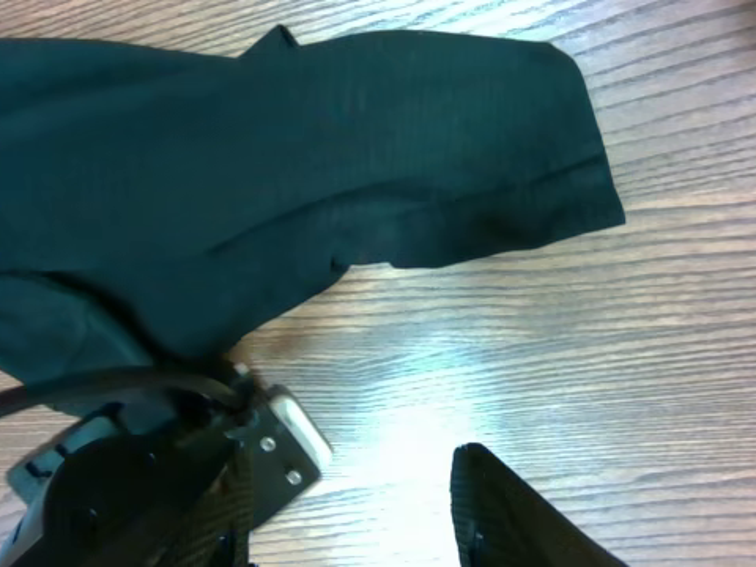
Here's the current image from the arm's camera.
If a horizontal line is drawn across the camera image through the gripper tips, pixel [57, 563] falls below it.
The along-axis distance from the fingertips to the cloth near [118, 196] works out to 10 inches.
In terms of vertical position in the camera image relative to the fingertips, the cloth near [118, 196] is further up.
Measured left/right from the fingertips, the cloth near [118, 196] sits 6 inches to the left.
